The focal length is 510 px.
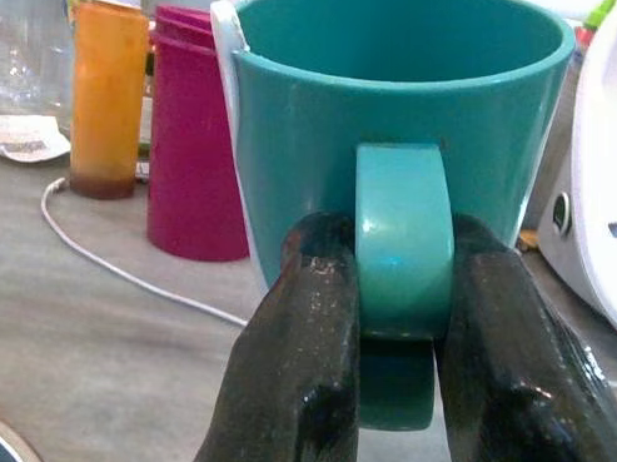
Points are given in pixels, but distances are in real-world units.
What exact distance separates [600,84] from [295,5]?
352mm

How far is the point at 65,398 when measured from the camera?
22.1 centimetres

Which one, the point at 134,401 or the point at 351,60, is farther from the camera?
the point at 134,401

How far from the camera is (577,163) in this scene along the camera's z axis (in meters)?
0.374

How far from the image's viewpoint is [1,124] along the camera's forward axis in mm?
497

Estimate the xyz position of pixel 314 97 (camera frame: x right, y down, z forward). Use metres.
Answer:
(0.001, -0.023, 0.087)

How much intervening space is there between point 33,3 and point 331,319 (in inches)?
26.02

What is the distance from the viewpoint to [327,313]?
65 mm

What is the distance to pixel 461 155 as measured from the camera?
90 mm

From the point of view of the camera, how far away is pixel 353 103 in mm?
86

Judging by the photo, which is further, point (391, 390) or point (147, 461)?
point (147, 461)

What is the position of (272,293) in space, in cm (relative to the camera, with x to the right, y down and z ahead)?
(-0.5, 0.9, 7.2)

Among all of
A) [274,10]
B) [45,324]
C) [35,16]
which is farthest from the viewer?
[35,16]

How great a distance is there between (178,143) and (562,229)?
12.55 inches

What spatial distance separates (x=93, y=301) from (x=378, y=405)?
0.243 meters

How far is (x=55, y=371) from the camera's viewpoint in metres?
0.235

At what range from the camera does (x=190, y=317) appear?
29.3 centimetres

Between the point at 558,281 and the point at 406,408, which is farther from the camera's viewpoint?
the point at 558,281

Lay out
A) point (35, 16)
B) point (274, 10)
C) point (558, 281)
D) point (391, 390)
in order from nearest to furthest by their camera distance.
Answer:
point (391, 390), point (274, 10), point (558, 281), point (35, 16)

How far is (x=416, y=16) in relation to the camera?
144mm

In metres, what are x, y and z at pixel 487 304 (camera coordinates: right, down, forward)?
(0.023, 0.009, 0.063)

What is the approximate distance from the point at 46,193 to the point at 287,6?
0.328 metres

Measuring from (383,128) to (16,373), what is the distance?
21.4 centimetres
